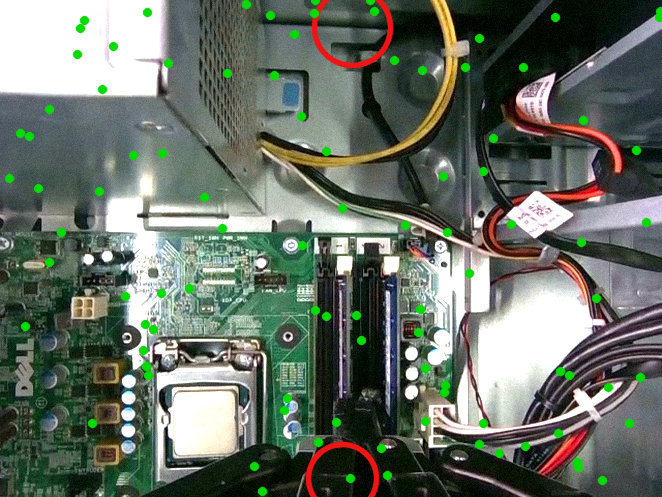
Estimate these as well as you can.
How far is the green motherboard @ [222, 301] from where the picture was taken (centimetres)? Approx. 19.6 cm.
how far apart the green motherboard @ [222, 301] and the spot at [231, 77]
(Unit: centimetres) Approx. 11.4 cm.
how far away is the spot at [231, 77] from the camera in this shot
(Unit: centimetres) Approx. 11.0 cm.
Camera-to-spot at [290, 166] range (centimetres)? Approx. 18.8 cm.
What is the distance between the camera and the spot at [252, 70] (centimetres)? Approx. 15.4 cm.
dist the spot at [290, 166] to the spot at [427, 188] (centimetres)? Approx. 7.4 cm.
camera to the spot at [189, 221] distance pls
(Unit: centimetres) Approx. 19.9 cm.
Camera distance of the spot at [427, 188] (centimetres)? Approx. 21.4 cm.
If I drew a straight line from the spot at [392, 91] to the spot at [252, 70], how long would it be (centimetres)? Approx. 8.9 cm.
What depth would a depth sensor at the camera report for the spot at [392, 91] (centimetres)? Approx. 21.5 cm.
